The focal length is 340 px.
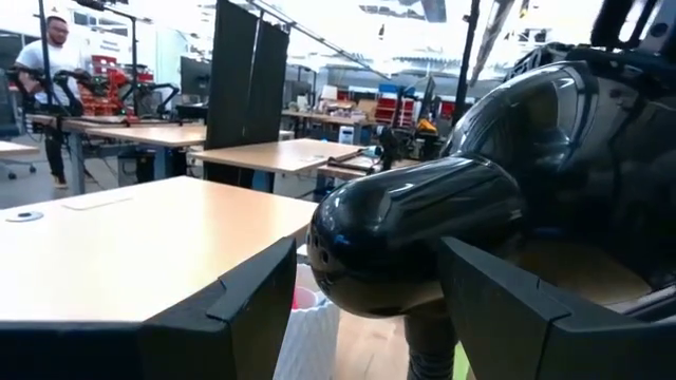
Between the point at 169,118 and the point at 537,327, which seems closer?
the point at 537,327

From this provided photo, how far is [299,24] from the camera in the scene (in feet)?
15.505

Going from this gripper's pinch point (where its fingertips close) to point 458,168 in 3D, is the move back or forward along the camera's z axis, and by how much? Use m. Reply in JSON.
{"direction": "forward", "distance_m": 0.023}

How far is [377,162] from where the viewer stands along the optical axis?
87.02 inches

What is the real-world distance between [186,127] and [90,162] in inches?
35.69

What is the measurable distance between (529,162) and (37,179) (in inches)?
162.36

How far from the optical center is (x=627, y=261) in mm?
135

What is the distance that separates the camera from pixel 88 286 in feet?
1.942

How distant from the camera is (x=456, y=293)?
92 mm

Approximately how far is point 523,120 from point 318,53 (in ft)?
16.830

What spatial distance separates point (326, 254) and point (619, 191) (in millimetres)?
117

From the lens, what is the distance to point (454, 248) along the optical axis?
0.095 metres

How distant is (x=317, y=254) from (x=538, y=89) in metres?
0.121

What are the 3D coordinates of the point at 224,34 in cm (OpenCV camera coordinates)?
(-69.5, -95.3, 204.4)

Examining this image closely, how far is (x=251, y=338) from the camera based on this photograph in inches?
2.60

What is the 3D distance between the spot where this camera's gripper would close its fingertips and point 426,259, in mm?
21

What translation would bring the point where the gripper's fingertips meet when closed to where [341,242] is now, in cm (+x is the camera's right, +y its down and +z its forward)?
(-1.0, -0.2, 0.7)

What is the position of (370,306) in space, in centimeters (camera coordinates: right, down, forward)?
(1.1, 4.0, 12.0)

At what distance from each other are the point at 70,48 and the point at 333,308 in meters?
3.663

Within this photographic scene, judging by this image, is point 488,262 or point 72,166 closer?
point 488,262

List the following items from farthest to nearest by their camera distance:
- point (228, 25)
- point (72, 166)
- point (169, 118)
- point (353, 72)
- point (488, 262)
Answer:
point (353, 72) → point (169, 118) → point (72, 166) → point (228, 25) → point (488, 262)

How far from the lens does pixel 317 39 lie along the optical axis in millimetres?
4711

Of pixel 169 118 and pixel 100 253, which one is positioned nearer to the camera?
pixel 100 253

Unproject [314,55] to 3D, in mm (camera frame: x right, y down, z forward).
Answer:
(-370, -1967, 4888)

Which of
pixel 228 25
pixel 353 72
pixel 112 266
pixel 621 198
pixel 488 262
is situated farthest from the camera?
pixel 353 72

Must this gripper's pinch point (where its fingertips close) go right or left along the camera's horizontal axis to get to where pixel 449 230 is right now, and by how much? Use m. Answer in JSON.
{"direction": "right", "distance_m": 0.028}

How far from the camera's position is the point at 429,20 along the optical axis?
456.7cm
